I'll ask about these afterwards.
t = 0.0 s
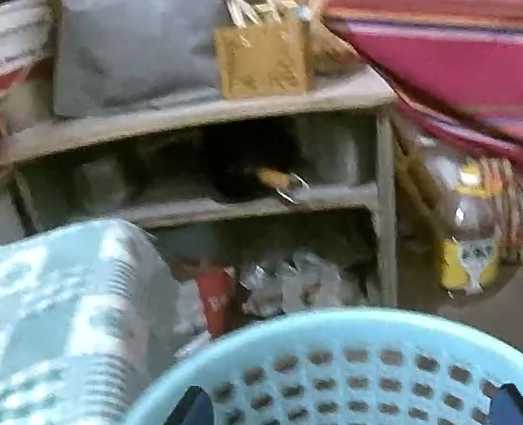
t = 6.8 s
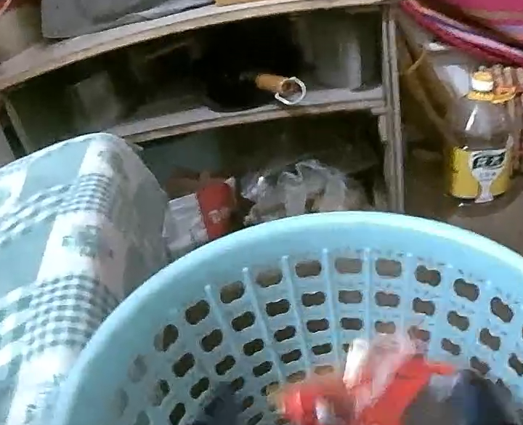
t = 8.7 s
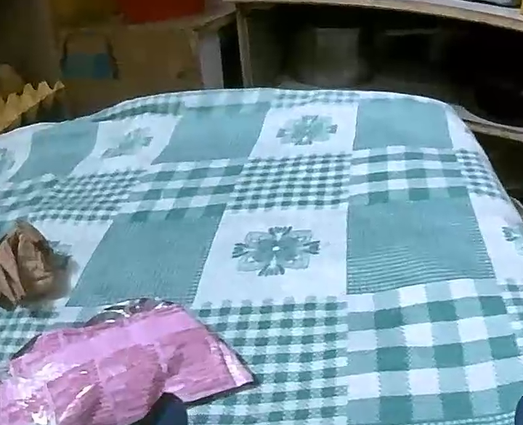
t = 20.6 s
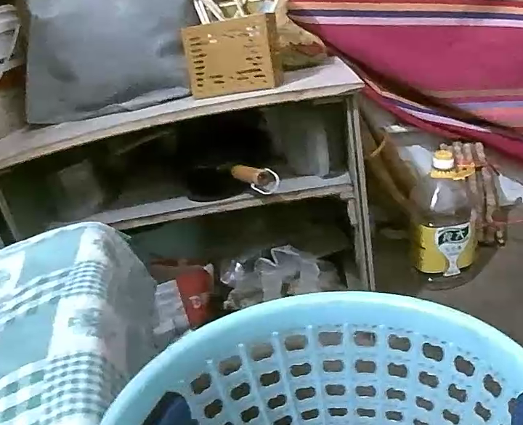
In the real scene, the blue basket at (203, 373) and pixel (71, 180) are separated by 76.9 centimetres, point to point.
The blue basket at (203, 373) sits 27.3 centimetres from the camera.
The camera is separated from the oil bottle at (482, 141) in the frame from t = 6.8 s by 90.3 centimetres.
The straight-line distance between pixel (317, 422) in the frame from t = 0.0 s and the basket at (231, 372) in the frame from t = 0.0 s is 8.9 centimetres.
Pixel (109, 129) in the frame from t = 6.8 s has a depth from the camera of 91.7 centimetres.
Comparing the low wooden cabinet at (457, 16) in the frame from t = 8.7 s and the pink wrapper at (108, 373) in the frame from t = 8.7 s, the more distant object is the low wooden cabinet.
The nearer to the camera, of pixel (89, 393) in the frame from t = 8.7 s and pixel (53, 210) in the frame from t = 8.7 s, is pixel (89, 393) in the frame from t = 8.7 s.
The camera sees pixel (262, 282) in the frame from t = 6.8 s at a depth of 26.0 centimetres.
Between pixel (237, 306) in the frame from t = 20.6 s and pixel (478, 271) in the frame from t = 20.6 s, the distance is 63.3 centimetres.
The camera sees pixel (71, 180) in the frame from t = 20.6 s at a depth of 91.8 centimetres.
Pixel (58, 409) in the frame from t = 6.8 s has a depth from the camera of 17.8 centimetres.
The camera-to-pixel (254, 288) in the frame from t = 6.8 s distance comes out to 26.0 centimetres.
